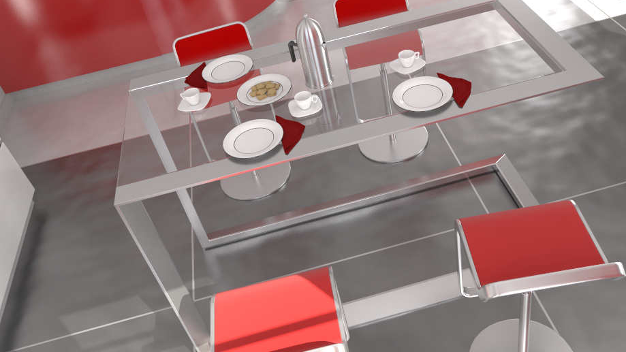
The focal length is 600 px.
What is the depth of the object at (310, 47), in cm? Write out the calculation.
Opposite edges: (303, 14), (319, 88)
Physical span ≈ 28.0 cm
Apparent span = √((319 - 303)² + (88 - 14)²) = 76 px
Distance from the camera = focal length · physical span / apparent span = 600 · 28.0 / 76 = 221.1 cm
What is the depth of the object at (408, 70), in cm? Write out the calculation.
Opposite edges: (389, 66), (425, 63)
Physical span ≈ 13.9 cm
Apparent span = √((425 - 389)² + (66 - 63)²) = 36 px
Distance from the camera = focal length · physical span / apparent span = 600 · 13.9 / 36 = 231.7 cm
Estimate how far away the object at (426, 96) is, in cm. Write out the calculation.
Opposite edges: (392, 95), (452, 92)
Physical span ≈ 21.6 cm
Apparent span = √((452 - 392)² + (95 - 92)²) = 60 px
Distance from the camera = focal length · physical span / apparent span = 600 · 21.6 / 60 = 216.0 cm
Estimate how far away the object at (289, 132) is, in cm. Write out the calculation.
Opposite edges: (287, 119), (287, 155)
Physical span ≈ 12.3 cm
Apparent span = 155 - 119 = 36 px
Distance from the camera = focal length · physical span / apparent span = 600 · 12.3 / 36 = 205.0 cm
